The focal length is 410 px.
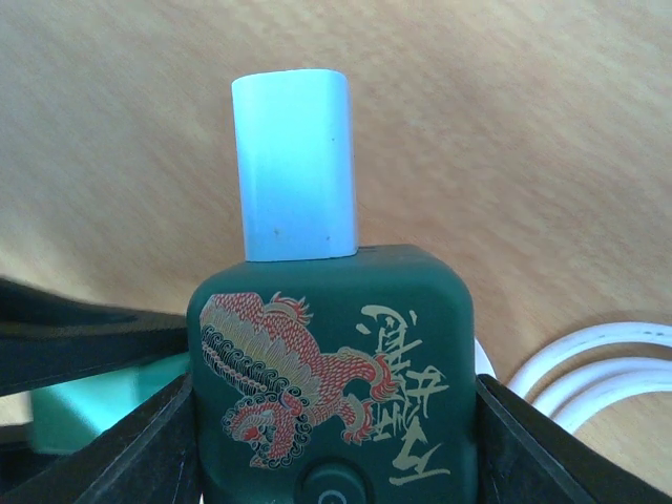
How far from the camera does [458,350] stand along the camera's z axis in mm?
77

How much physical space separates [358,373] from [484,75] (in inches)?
5.05

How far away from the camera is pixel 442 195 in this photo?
15.9cm

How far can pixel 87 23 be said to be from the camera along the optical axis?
0.180 meters

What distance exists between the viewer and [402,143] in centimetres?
16.0

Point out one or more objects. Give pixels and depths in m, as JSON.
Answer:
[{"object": "dark green socket cube", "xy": [336, 357], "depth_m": 0.077}]

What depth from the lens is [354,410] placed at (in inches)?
3.04

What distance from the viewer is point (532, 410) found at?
0.075 m

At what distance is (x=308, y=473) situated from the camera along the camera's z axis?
0.257 ft

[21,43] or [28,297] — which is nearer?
[28,297]

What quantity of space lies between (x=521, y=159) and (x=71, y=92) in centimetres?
19.3

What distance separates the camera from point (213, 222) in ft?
0.577

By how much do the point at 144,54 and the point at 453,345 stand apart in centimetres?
17.7

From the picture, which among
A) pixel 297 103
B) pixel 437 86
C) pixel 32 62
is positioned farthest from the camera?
pixel 32 62

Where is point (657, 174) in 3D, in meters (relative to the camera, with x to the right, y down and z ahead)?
(0.116, -0.026, 0.146)

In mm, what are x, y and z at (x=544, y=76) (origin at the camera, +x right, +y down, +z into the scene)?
(78, -64, 150)

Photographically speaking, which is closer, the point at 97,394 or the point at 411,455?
the point at 411,455

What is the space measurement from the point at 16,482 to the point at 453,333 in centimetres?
12.7
